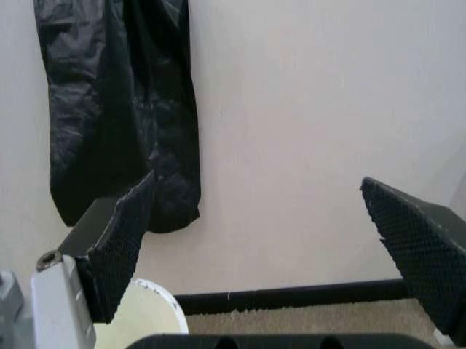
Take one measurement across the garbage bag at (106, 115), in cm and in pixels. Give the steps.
True size: about 30.2 cm
Edges: (50, 120), (195, 108)
Size in the image = sqrt((195 - 50)^2 + (120 - 108)^2) = 145 px
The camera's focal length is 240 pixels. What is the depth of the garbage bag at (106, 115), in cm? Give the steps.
Depth = focal length * true size / size in the image = 240 * 30.2 / 145 = 50.0 cm
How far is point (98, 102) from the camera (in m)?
0.48
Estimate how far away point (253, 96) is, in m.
0.54
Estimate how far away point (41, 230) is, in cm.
61.9
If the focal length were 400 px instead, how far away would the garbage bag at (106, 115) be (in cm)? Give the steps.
Depth = focal length * true size / size in the image = 400 * 30.2 / 145 = 83.3 cm
